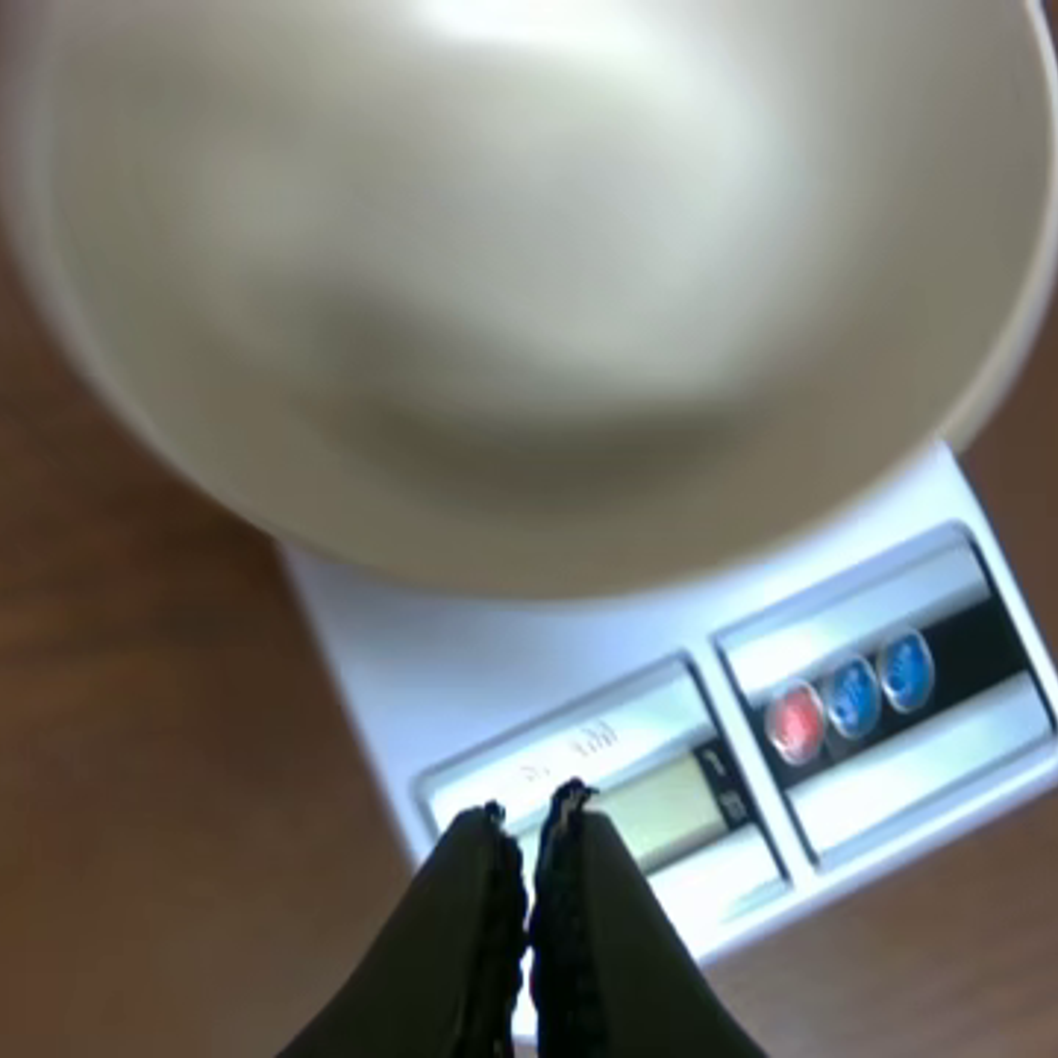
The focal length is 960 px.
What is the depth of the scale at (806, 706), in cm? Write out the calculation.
Physical size ≈ 15.6 cm
Edges: (373, 773), (1049, 666)
Size in pixels = √((1049 - 373)² + (773 - 666)²) = 684 px
Distance = focal length × physical size / size in pixels = 960 × 15.6 / 684 = 21.9 cm
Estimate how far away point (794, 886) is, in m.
0.210
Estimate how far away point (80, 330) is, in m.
0.135
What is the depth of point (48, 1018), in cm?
21.0
